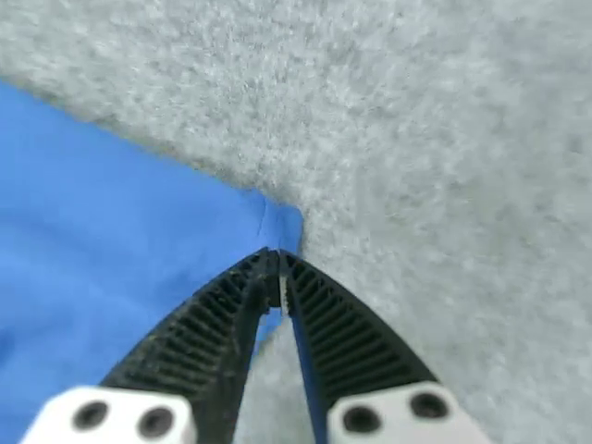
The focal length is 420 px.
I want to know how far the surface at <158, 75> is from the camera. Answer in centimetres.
18.2cm or so.
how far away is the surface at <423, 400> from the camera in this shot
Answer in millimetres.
78mm from the camera.
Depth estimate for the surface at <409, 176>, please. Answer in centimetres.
Approximately 20.8cm.
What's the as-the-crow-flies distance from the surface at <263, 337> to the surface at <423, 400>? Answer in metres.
Somewhere around 0.139m.
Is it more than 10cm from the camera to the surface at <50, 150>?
Yes.
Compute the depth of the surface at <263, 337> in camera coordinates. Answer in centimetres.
20.8cm, roughly.
